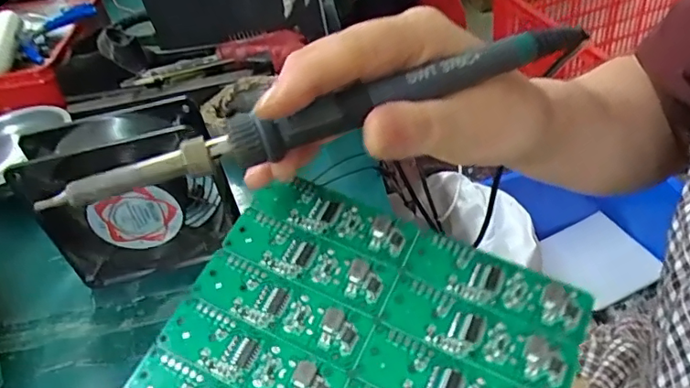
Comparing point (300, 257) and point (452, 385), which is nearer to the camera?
point (452, 385)

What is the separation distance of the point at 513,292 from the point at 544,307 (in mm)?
12

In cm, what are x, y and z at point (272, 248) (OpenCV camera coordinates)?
(-2.9, 2.2, 21.6)

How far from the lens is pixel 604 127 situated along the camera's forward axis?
299 mm

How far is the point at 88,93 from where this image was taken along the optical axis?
0.548 m

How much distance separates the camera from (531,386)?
7.31 inches

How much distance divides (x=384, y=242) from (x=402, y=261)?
0.034ft

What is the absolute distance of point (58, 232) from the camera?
370mm

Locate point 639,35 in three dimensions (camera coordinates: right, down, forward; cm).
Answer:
(86.4, -46.6, 160.8)

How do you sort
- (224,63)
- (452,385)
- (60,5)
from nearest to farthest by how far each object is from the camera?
(452,385) < (224,63) < (60,5)

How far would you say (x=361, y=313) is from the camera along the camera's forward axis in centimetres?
20.2

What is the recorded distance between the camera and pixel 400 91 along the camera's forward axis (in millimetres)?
196

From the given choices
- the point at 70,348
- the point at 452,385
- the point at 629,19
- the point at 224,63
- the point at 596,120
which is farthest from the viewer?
the point at 629,19

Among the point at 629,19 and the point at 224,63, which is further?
the point at 629,19

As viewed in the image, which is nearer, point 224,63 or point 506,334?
point 506,334

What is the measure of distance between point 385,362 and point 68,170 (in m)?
0.248

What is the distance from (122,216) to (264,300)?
0.201 m

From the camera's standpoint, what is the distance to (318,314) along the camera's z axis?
0.202 metres

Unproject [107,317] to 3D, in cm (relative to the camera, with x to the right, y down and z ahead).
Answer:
(-16.8, 8.7, 38.7)

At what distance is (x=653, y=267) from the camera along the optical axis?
1.092 meters

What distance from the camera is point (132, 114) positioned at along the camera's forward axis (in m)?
0.352

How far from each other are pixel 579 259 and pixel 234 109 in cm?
81.2

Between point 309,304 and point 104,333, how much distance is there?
0.235 metres
